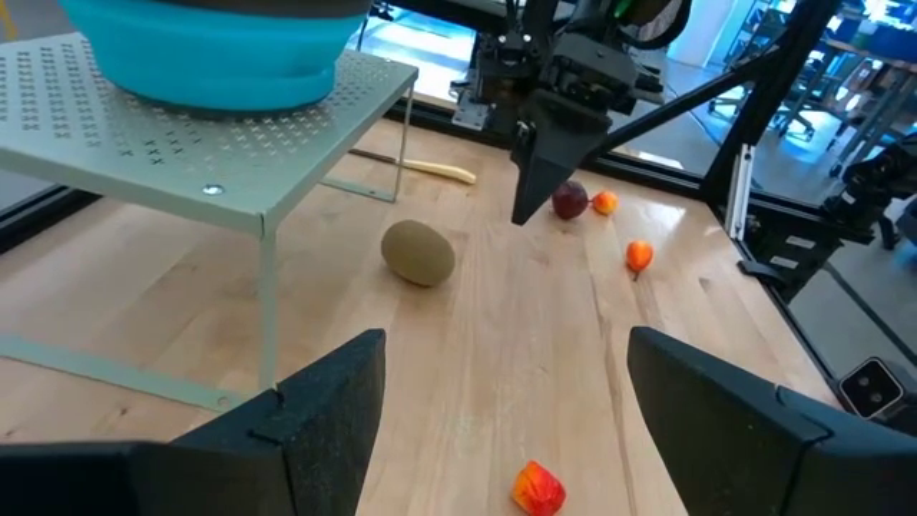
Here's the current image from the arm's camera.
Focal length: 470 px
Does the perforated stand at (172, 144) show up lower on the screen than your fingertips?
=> No
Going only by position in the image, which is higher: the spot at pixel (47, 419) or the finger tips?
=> The finger tips
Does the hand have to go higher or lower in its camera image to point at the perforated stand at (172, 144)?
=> Up
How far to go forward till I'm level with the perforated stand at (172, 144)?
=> 150 mm
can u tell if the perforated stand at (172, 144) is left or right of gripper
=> Left
